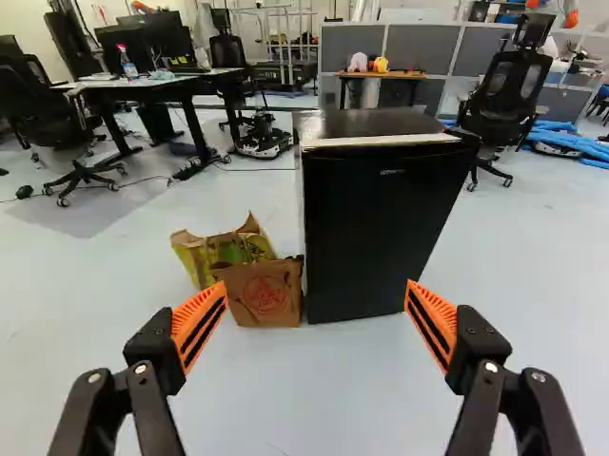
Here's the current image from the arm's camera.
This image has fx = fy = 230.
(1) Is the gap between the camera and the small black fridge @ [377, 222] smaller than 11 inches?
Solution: no
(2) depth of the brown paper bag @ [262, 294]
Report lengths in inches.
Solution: Looks like 37.0 inches.
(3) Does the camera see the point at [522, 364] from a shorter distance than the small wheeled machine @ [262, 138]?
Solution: yes
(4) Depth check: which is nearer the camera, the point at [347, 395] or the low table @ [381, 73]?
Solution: The point at [347, 395], by the look of it.
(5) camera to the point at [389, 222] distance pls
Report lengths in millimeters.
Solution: Its depth is about 681 millimeters.
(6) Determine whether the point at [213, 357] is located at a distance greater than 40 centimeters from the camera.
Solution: yes
